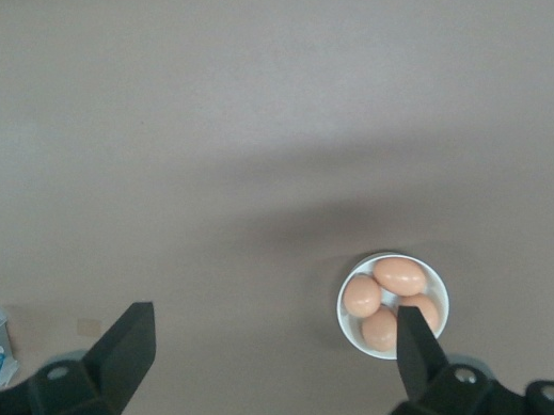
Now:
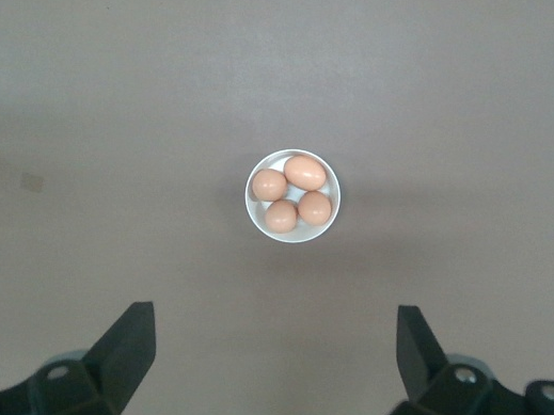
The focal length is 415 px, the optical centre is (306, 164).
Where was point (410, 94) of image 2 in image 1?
[502, 162]
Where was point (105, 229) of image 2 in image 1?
[178, 366]
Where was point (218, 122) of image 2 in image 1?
[287, 229]
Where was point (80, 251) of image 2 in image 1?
[154, 393]
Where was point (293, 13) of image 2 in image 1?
[354, 94]
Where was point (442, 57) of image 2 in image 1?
[533, 114]
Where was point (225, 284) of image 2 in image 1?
[322, 405]
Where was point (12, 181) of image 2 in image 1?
[66, 330]
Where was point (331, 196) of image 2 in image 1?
[437, 297]
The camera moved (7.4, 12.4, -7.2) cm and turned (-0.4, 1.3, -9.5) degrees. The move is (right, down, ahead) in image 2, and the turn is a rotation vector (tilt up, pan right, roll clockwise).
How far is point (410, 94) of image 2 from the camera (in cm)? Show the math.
Match in image 1: (502, 162)
Lens distortion: small
Corrected for the turn = (502, 162) rotated by (0.4, -1.3, 9.5) degrees = (489, 190)
Parallax in y = 190 − 94 = 96 px
Pixels from centre = 190 − 164 = 26 px
Depth = (focal length × move down − pixels from centre × move ahead) ÷ parallax = (415 × 12.4 − 26 × (-7.2)) ÷ 96 = (5146 − (-187.2)) ÷ 96 = 5333.2 ÷ 96 = 55.6 cm
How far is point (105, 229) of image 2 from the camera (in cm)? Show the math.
Match in image 1: (178, 366)
Lens distortion: small
Corrected for the turn = (178, 366) rotated by (0.4, -1.3, 9.5) degrees = (136, 339)
Parallax in y = 339 − 229 = 110 px
Pixels from centre = 339 − 164 = 175 px
Depth = (focal length × move down − pixels from centre × move ahead) ÷ parallax = (415 × 12.4 − 175 × (-7.2)) ÷ 110 = (5146 − (-1260)) ÷ 110 = 6406 ÷ 110 = 58.2 cm
